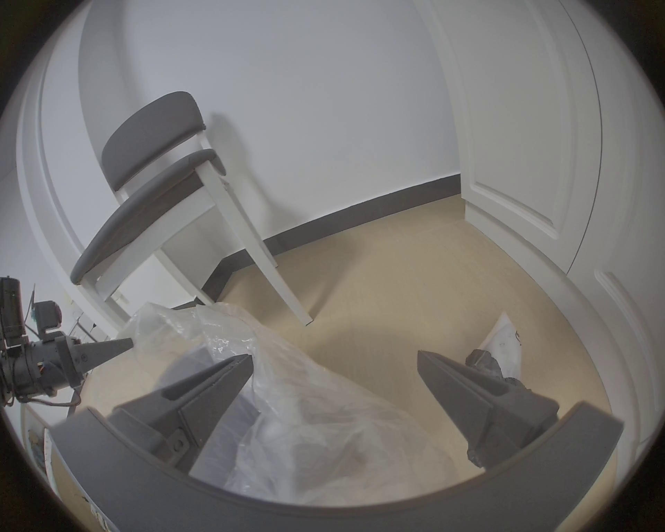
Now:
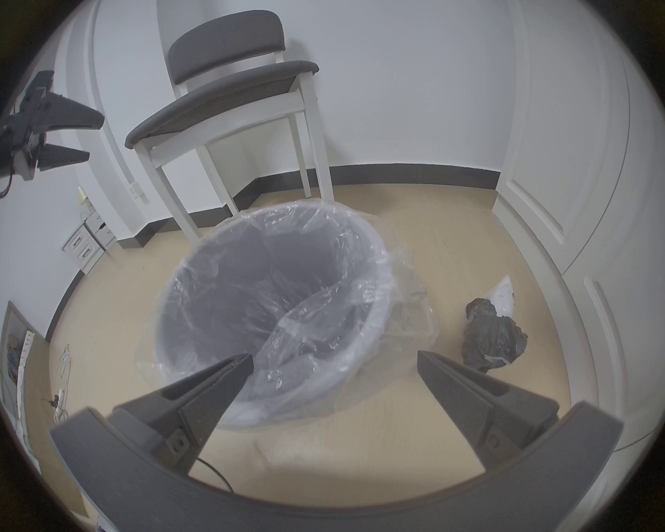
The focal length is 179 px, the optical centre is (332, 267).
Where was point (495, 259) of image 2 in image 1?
[485, 278]
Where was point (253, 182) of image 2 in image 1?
[220, 264]
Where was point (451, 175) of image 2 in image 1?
[411, 196]
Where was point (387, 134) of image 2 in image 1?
[332, 180]
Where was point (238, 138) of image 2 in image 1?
[194, 225]
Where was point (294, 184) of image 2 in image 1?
hidden
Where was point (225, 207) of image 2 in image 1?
[197, 299]
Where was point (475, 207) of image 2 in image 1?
[445, 223]
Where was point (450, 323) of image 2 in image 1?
hidden
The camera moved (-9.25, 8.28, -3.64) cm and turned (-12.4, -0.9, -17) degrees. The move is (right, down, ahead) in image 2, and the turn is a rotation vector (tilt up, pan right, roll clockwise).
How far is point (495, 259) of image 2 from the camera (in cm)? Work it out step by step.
In image 1: (485, 278)
Lens distortion: too large to triangulate
Depth by eye ≈ 39.4 cm
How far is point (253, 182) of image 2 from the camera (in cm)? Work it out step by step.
In image 1: (220, 264)
Lens distortion: too large to triangulate
Depth by eye ≈ 81.8 cm
